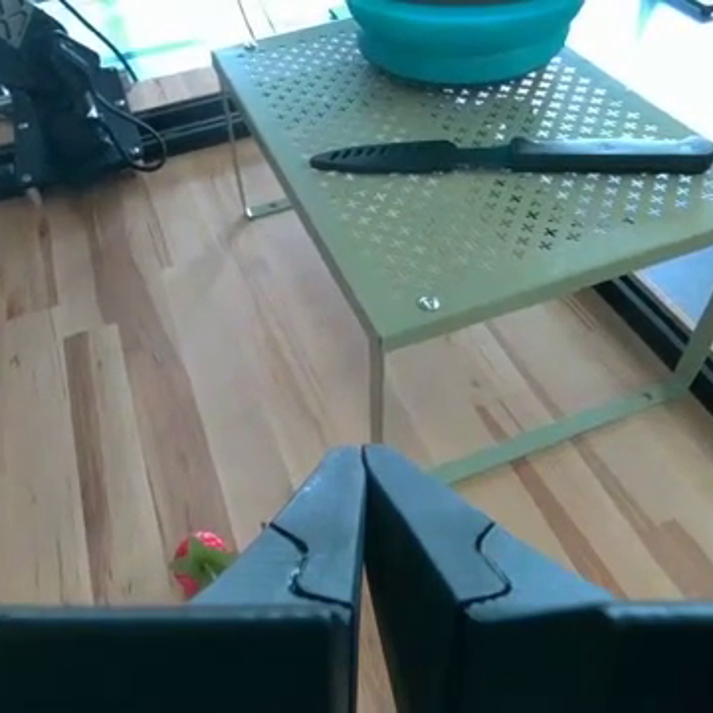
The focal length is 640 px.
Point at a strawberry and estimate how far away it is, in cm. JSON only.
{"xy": [201, 561], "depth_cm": 35.2}
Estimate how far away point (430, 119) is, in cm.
39.3
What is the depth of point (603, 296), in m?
0.493
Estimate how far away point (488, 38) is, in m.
0.369
